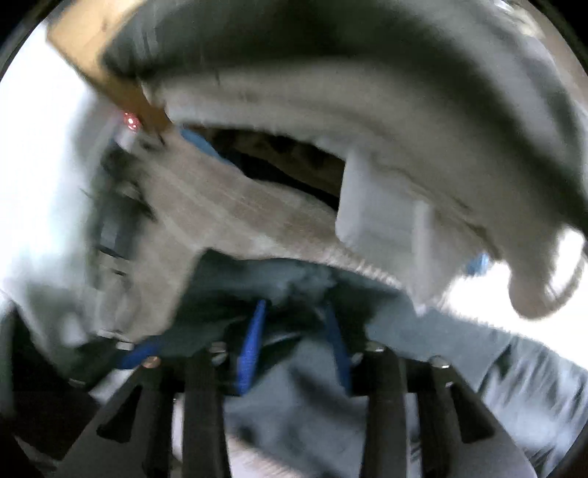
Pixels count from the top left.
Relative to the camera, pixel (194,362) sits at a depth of 6 cm.
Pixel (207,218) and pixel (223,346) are 14 cm apart.
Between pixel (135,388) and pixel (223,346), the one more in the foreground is pixel (135,388).
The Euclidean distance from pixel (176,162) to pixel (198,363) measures 23 cm.
